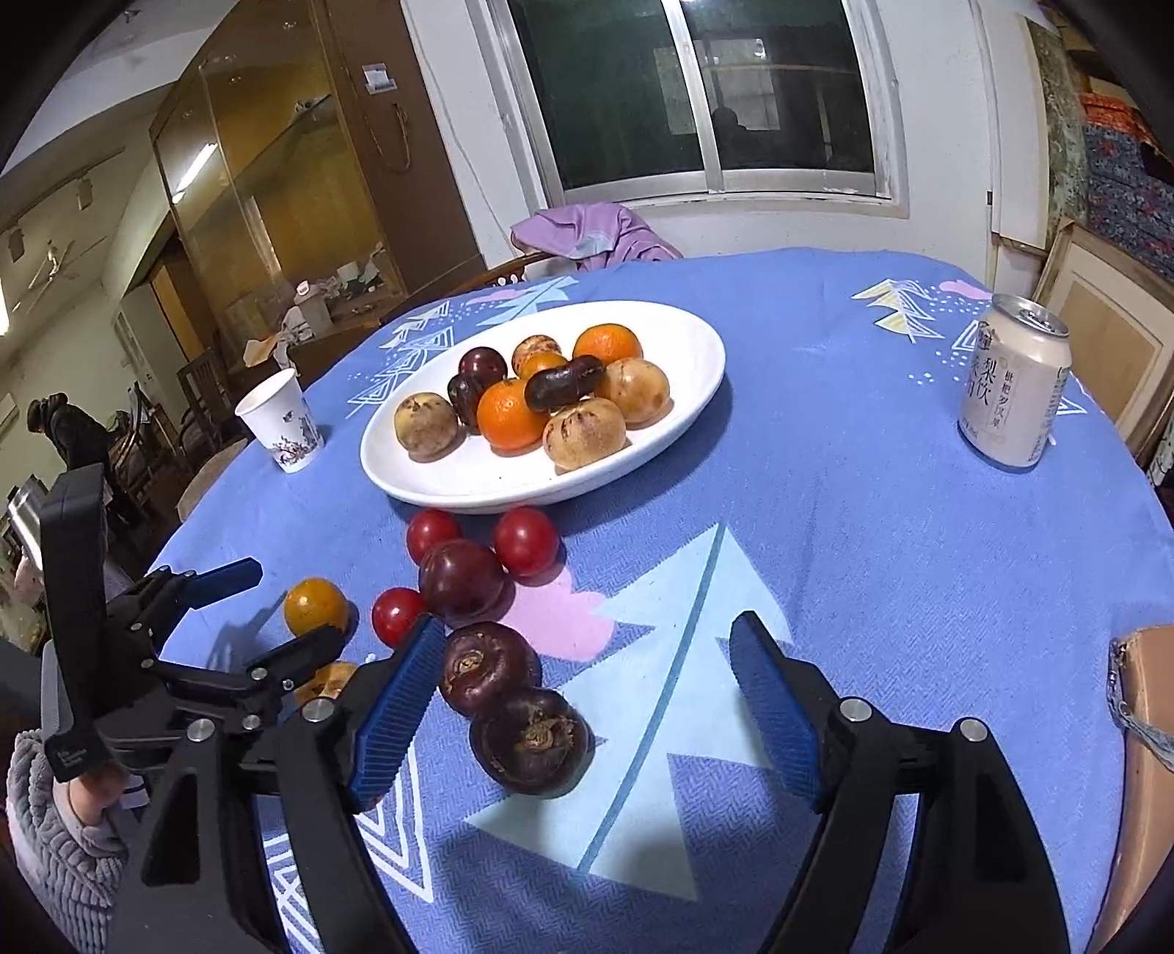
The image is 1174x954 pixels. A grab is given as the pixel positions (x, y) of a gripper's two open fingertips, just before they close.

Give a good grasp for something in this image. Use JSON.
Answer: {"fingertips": [[486, 807], [588, 685]]}

